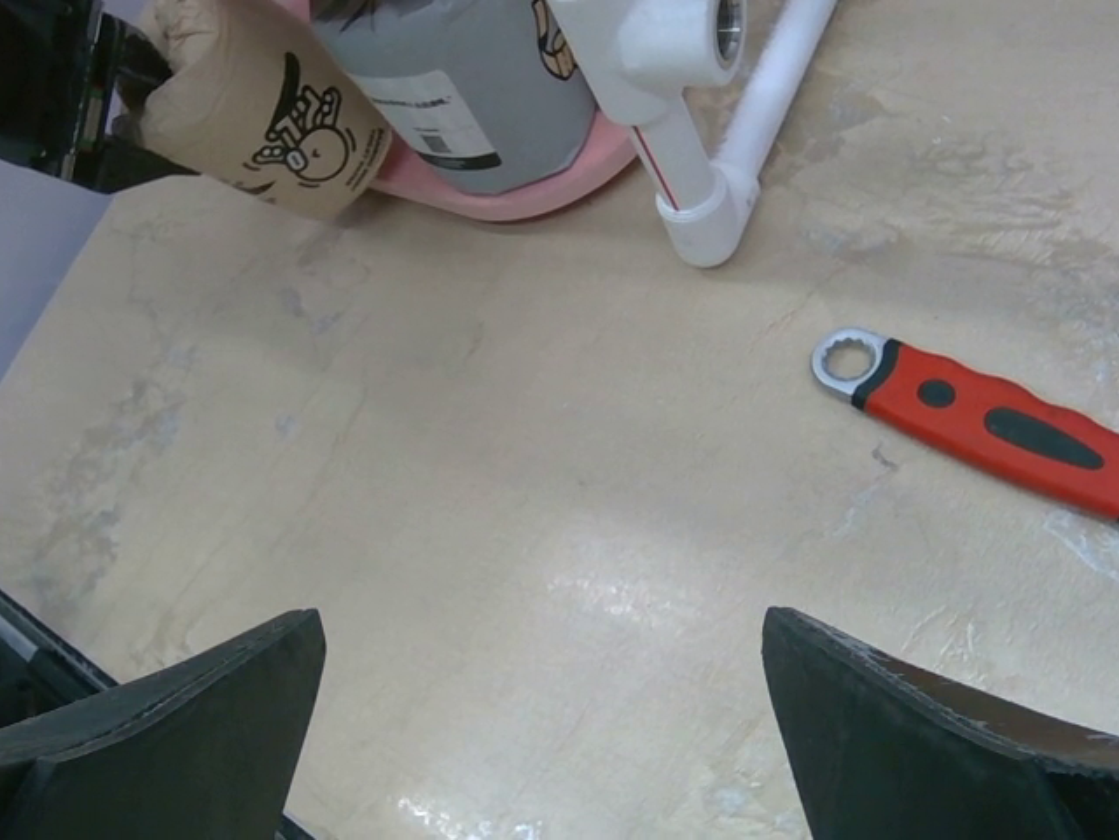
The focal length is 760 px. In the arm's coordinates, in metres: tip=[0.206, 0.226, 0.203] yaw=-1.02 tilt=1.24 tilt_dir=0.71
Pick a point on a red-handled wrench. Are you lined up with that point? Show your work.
Red-handled wrench: at (953, 406)
Where the gripper would land if it went straight down: (745, 713)
Gap right in the image ≈ 0.101 m
Gap up in the image ≈ 0.107 m
Image right, in the arm's axes = (cos(yaw), sin(yaw)) = (cos(-1.02), sin(-1.02)) = (0.523, -0.852)
Image up, in the arm's axes = (-sin(yaw), cos(yaw)) = (0.852, 0.523)
Move = gap right * image right + gap up * image up = 0.101 * (0.523, -0.852) + 0.107 * (0.852, 0.523) = (0.144, -0.030) m
New position = tip + move = (0.206, 0.226) + (0.144, -0.030) = (0.350, 0.196) m
Length of the move = sqrt(0.144^2 + (-0.030)^2) = 0.147 m
Lined up (within 0.02 m)? 0.147 >= 0.02, so no
